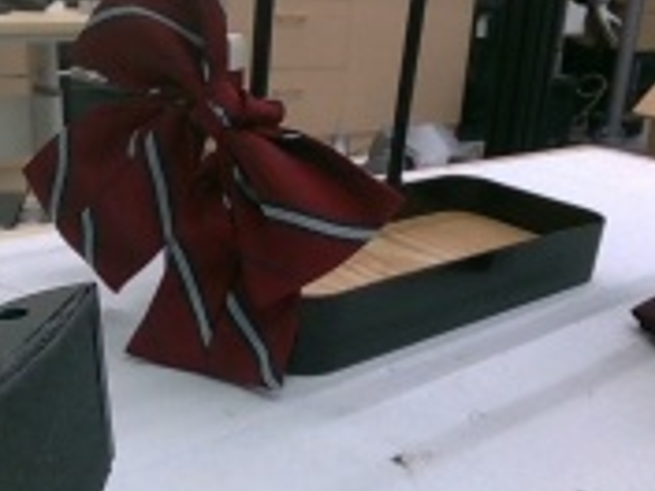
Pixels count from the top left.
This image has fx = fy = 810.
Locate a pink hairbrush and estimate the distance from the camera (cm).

Not found

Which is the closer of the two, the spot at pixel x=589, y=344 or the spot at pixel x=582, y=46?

spot at pixel x=589, y=344

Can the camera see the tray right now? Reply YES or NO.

YES

